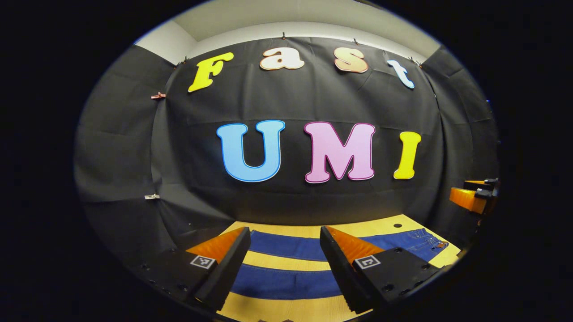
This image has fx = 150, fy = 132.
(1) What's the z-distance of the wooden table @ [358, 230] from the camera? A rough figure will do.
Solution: I'd say 628 mm.
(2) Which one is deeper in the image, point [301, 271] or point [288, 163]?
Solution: It's point [288, 163].
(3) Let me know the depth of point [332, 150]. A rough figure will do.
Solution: Its depth is about 601 mm.
